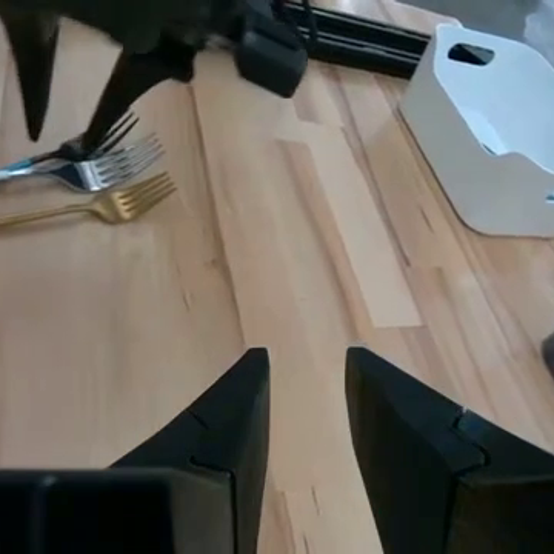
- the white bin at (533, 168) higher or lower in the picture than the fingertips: Higher
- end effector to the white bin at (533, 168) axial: 11 inches
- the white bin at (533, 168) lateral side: Right
